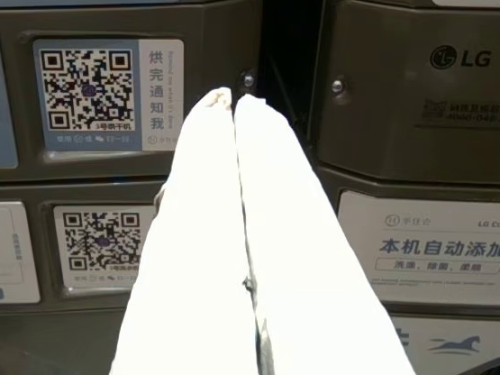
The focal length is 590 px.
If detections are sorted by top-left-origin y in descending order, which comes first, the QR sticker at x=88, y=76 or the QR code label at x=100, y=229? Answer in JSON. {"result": "the QR code label"}
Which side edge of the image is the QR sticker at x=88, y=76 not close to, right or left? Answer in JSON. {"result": "right"}
